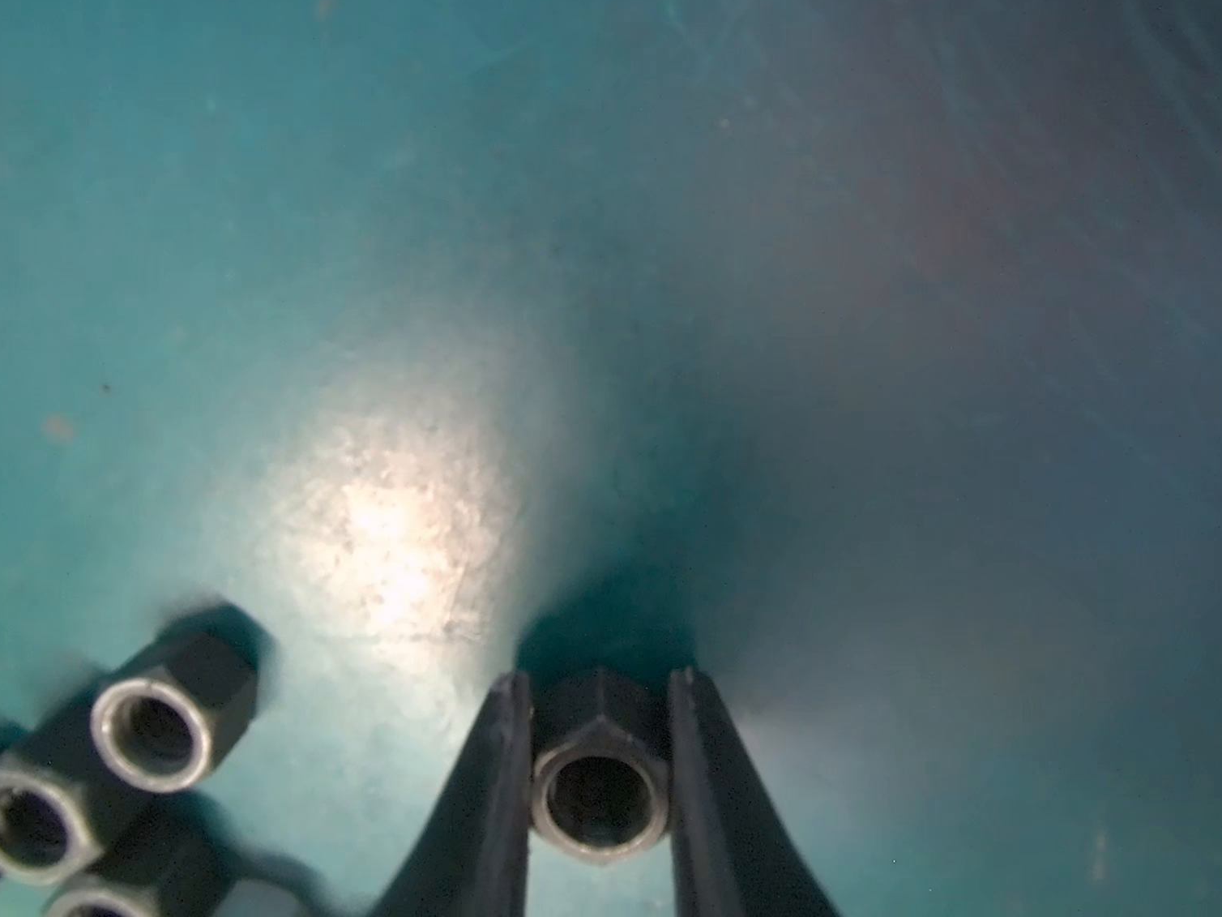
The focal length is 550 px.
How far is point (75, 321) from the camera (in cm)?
8.9
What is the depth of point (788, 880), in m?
0.056
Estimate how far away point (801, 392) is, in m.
0.084
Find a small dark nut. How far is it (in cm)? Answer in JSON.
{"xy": [46, 807], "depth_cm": 10.0}
